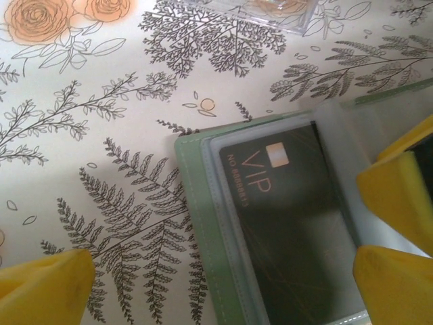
**how far do I still have to push forward to be even with the card holder at (192,203)
Answer in cm.**
about 3.4 cm

**Operator question: how far should I jog the arm left/right and up/down to center on the card holder at (192,203)? Answer in cm.**
left: 1.4 cm, then up: 0.0 cm

